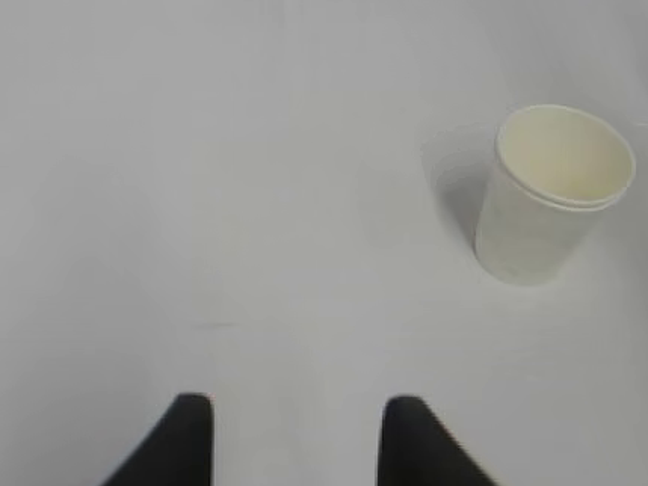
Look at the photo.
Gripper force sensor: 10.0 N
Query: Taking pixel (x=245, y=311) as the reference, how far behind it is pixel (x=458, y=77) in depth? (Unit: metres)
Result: 0.147 meters
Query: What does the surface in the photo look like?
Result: It is a plain, smooth, pale grey or white surface.
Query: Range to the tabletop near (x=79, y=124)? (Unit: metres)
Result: 0.496 meters
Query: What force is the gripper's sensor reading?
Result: The gripper force sensor reads 10.0 N.
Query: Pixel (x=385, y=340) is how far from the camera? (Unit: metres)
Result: 0.406 meters
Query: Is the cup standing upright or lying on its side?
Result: Standing upright
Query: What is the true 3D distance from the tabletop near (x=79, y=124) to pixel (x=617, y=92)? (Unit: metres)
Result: 0.384 meters
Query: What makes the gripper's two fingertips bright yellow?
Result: They aren't yellow; they're black.
